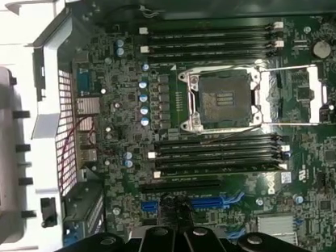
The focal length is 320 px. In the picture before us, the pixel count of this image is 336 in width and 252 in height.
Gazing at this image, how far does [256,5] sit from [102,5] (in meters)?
0.152

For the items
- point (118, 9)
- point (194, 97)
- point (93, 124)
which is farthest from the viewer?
point (194, 97)

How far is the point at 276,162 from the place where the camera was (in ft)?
1.185

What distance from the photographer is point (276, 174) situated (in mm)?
371

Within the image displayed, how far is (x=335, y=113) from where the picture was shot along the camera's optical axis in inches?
14.44

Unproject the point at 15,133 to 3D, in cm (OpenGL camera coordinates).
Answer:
(-18.0, -0.8, -37.0)

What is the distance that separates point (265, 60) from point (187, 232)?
11.23 inches

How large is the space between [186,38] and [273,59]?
3.98 inches

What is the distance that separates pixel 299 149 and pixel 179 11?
20.6 cm

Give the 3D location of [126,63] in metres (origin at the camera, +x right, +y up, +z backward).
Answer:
(-0.046, 0.070, -0.350)

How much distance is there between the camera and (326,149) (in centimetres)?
37.1

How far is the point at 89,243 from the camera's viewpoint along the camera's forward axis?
0.100 metres

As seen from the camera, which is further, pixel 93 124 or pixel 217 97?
pixel 217 97

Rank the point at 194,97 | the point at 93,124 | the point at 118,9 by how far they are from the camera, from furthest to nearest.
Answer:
the point at 194,97, the point at 93,124, the point at 118,9

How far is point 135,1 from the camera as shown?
272mm

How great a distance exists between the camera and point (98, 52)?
0.349 m

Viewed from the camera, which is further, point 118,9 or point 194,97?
point 194,97

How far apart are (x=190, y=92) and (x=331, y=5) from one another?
0.169 m

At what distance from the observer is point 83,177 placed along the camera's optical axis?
1.087 feet

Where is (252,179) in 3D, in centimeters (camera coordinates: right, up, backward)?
(9.8, -6.1, -37.0)

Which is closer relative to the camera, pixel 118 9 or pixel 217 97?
pixel 118 9

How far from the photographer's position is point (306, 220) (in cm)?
37.7

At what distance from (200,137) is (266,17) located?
154 mm
